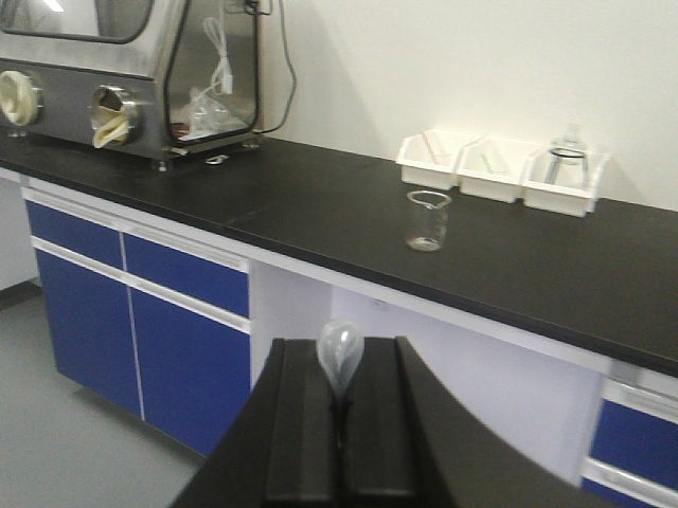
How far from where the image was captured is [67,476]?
1.37 metres

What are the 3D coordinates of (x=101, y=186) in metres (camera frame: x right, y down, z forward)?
(-0.550, -0.118, 1.215)

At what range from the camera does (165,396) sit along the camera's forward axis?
4.444ft

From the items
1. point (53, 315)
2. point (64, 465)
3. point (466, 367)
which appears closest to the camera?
point (466, 367)

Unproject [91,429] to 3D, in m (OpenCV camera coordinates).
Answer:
(-0.721, 0.561, 1.534)

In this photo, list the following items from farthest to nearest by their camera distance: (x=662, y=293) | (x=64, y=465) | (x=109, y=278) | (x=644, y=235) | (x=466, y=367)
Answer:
1. (x=64, y=465)
2. (x=109, y=278)
3. (x=466, y=367)
4. (x=644, y=235)
5. (x=662, y=293)

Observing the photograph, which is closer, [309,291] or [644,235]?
[644,235]

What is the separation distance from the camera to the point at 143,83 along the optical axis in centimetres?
126.5

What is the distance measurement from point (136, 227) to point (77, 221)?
0.22 m

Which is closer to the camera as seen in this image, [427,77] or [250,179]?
[250,179]

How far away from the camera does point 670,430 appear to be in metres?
0.71

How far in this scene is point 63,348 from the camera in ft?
5.13

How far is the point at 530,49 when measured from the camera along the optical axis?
1.32 metres

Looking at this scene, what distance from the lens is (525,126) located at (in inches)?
54.41

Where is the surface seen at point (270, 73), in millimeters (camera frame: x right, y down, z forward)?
(-225, -543, 1727)

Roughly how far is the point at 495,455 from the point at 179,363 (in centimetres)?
130.2

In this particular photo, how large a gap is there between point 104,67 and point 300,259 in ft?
2.50

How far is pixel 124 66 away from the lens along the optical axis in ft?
4.14

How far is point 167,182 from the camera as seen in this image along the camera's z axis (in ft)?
4.15

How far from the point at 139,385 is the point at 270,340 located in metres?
0.49

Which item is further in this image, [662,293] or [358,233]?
[358,233]

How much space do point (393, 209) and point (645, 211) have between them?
0.61 meters
